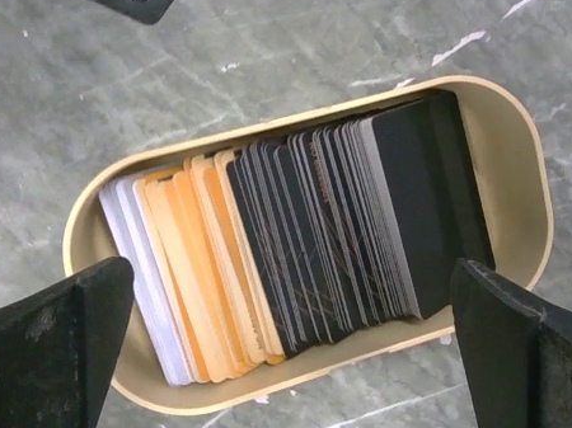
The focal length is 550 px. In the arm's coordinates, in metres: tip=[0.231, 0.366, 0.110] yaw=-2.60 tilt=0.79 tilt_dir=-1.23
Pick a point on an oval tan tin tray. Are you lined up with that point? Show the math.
Oval tan tin tray: at (511, 173)
Where the gripper would land, going straight down: (261, 231)
Offset right in the image ≈ 0.111 m
Offset up in the image ≈ 0.022 m
Image right, in the arm's axes = (cos(yaw), sin(yaw)) = (cos(-2.60), sin(-2.60)) = (-0.857, -0.516)
Image up, in the arm's axes = (-sin(yaw), cos(yaw)) = (0.516, -0.857)
Move = offset right · image right + offset up · image up = 0.111 · (-0.857, -0.516) + 0.022 · (0.516, -0.857) = (-0.084, -0.076) m
New position = tip + move = (0.231, 0.366) + (-0.084, -0.076) = (0.147, 0.290) m
Distance to move = √((-0.084)² + (-0.076)²) = 0.113 m
Lined up (within 0.02 m)? 0.113 ≥ 0.02, so no
